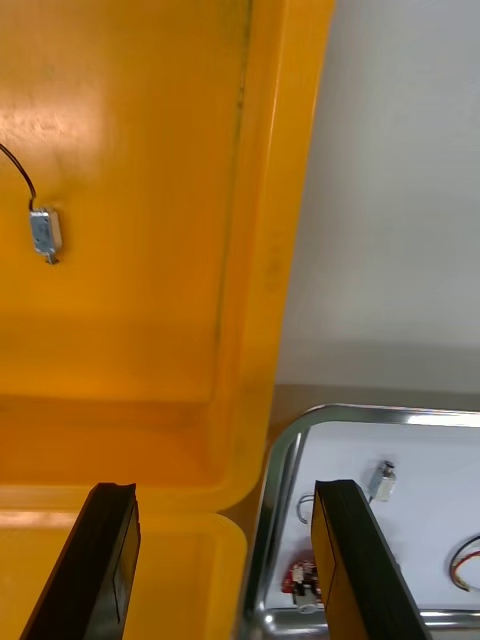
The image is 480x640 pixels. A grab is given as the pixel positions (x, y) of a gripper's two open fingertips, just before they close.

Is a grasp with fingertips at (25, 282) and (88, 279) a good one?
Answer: No

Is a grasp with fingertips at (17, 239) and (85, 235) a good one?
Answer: Yes

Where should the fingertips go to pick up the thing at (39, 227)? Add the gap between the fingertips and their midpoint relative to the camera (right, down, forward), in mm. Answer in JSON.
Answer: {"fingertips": [[17, 236], [83, 235]], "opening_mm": 34, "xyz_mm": [-94, -39, 203]}

